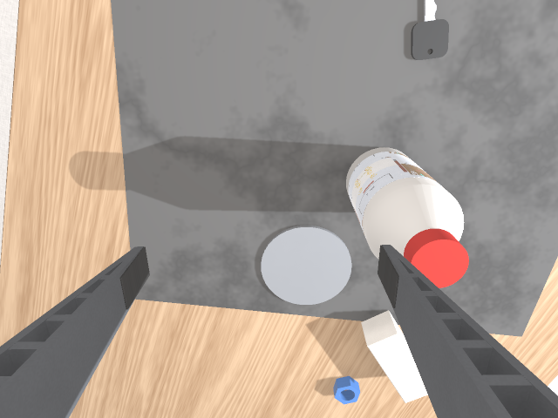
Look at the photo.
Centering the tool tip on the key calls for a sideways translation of 4.7 inches to the right.
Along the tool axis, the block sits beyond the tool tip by 5.0 inches.
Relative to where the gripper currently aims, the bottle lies 3.2 inches to the right and 0.2 inches up.
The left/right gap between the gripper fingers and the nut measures 3.3 inches to the right.
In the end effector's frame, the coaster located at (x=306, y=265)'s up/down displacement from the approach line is 3.8 inches down.
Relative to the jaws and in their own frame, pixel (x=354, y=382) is 3.6 inches to the right, 9.7 inches down and 6.3 inches forward.
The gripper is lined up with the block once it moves 4.6 inches to the right and 6.9 inches down.
